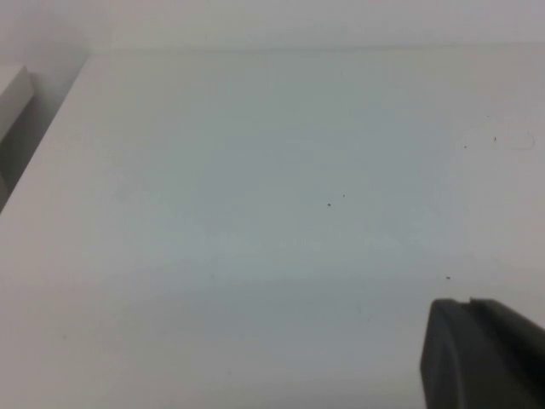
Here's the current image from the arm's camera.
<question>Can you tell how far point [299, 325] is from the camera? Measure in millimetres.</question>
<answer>304</answer>
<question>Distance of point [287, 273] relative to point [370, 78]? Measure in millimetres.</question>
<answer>288</answer>
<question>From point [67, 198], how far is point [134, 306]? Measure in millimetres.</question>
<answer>136</answer>
